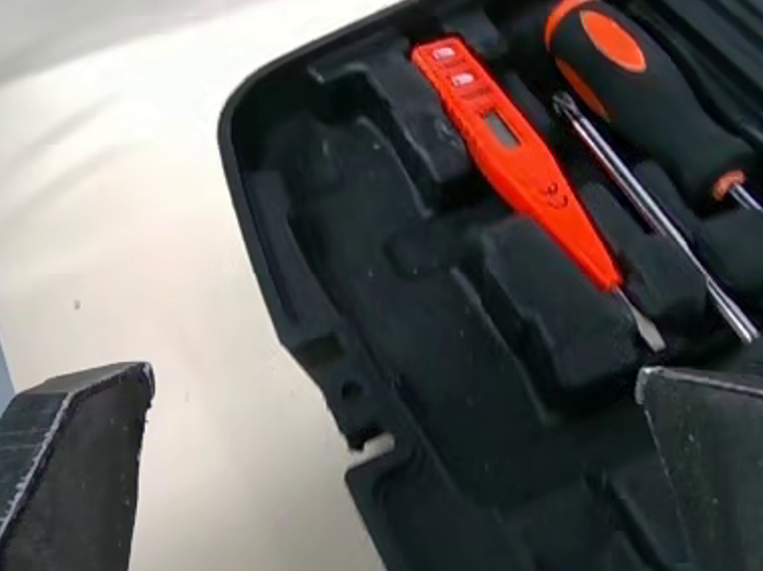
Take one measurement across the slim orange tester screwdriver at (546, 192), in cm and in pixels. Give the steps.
Real span ≈ 1.6 cm
Endpoints: (522, 211), (567, 177)
Span in the image = sqrt((567 - 522)^2 + (211 - 177)^2) = 56 px
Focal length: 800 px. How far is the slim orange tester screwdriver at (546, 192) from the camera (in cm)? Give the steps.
Distance from the camera = focal length * real span / span in the image = 800 * 1.6 / 56 = 22.9 cm
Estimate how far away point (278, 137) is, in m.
0.252
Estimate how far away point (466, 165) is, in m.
0.228
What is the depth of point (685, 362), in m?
0.188
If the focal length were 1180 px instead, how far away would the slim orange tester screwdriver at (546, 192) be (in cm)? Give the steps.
Distance from the camera = focal length * real span / span in the image = 1180 * 1.6 / 56 = 33.7 cm
